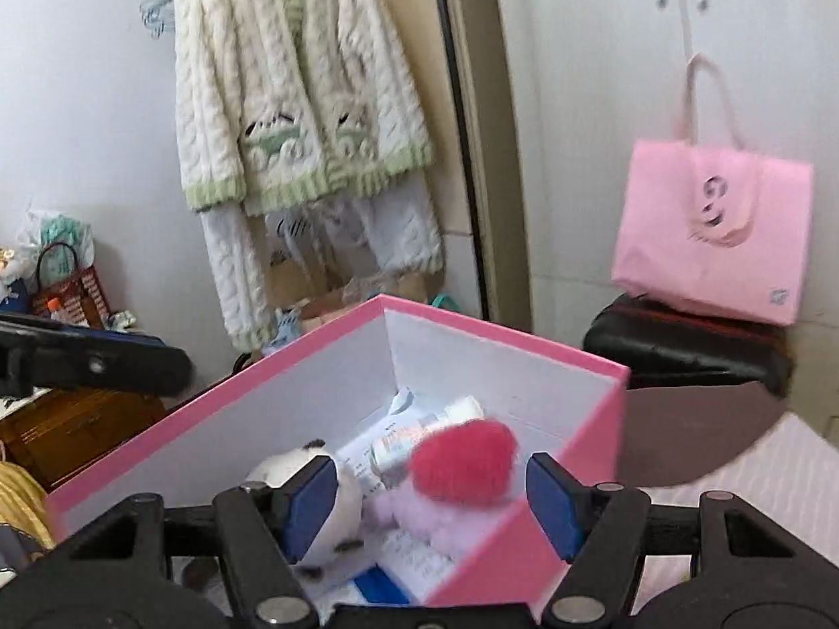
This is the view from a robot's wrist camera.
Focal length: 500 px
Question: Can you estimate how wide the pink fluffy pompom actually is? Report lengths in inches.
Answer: 2.3in

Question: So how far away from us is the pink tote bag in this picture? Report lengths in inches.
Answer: 26.0in

